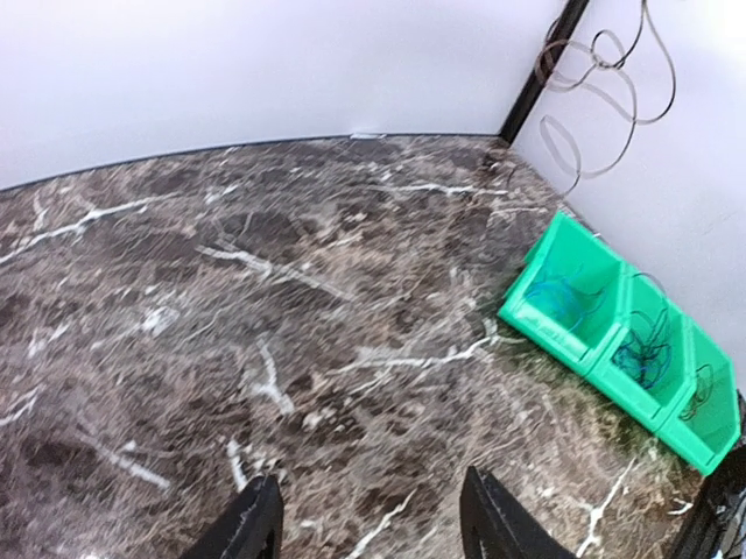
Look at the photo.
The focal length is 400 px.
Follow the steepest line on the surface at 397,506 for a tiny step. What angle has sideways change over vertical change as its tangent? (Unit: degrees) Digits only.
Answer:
90
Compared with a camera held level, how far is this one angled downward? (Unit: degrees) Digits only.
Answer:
46
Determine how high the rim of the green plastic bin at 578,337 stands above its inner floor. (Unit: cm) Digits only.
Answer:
7.4
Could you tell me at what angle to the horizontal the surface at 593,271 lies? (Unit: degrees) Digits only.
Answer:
81
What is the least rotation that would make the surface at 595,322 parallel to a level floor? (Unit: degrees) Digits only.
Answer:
88
